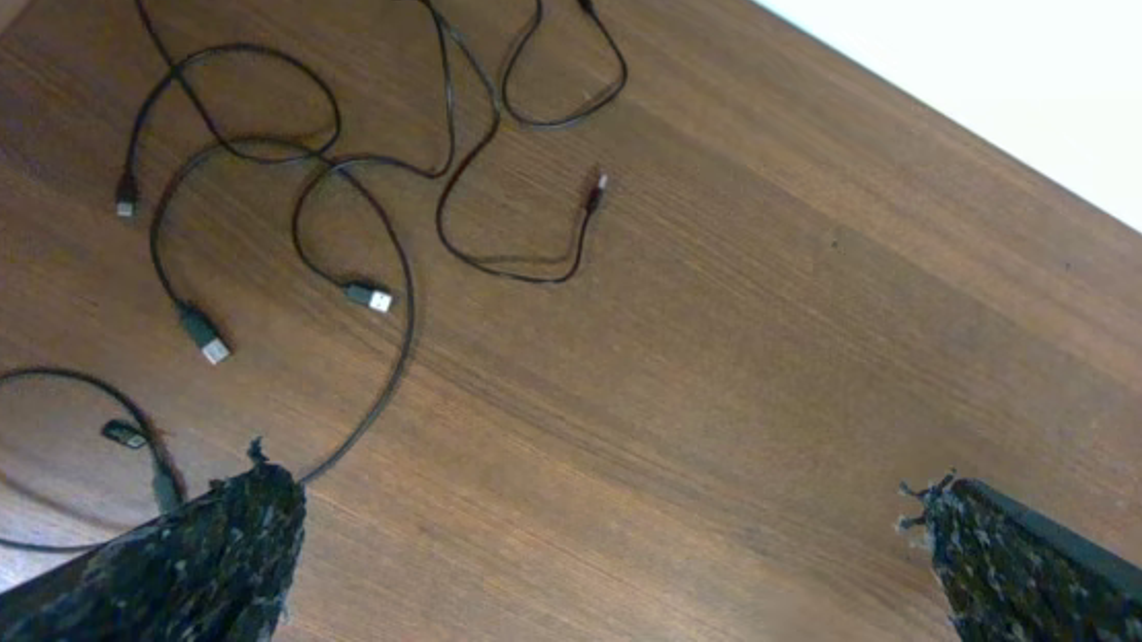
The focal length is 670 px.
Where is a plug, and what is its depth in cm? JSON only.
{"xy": [194, 322], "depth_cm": 45.1}
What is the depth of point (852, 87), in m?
0.61
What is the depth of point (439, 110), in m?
0.52
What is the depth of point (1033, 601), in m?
0.08
